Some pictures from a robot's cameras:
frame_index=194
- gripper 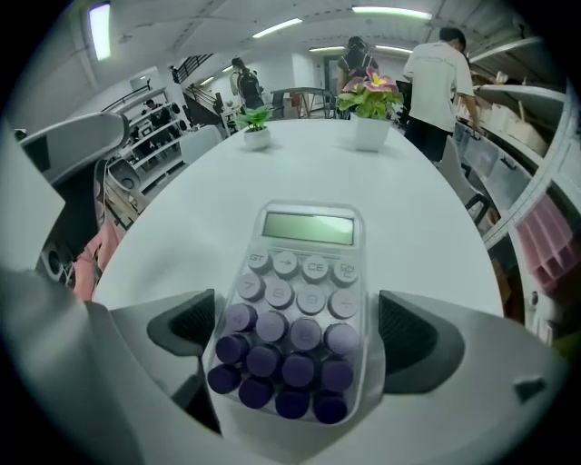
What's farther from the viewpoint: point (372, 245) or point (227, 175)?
Point (227, 175) is more distant.
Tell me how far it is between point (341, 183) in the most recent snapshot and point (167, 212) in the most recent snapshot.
approx 29 cm
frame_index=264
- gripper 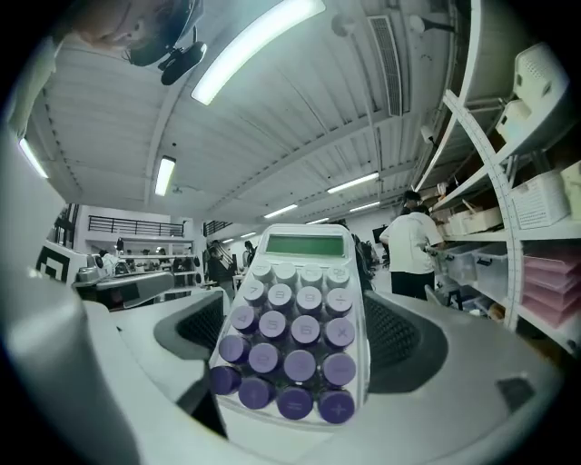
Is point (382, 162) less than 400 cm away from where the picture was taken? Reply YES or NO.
YES
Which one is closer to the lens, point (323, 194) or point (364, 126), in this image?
Point (364, 126) is in front.
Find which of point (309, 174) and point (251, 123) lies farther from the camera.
My answer is point (309, 174).
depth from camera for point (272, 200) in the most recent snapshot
Around 423 cm.
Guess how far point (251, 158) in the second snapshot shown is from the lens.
Close to 228 cm.
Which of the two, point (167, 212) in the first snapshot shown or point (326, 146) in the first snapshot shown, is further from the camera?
Farther: point (326, 146) in the first snapshot shown
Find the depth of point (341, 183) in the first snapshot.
That's 18 cm.
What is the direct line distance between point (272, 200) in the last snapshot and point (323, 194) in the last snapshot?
Best guess: 159 cm.
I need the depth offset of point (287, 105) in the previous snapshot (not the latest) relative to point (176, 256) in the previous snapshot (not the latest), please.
Roughly 403 cm.
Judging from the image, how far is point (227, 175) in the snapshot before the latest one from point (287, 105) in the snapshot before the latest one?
roughly 597 cm
